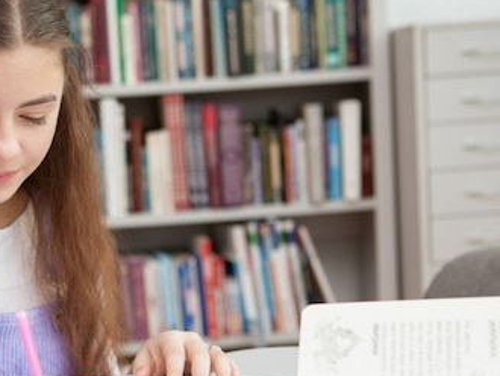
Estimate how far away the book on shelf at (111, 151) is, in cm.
290.6
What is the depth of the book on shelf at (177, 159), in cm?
293.4
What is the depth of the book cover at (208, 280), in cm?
296.9
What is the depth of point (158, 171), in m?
2.938
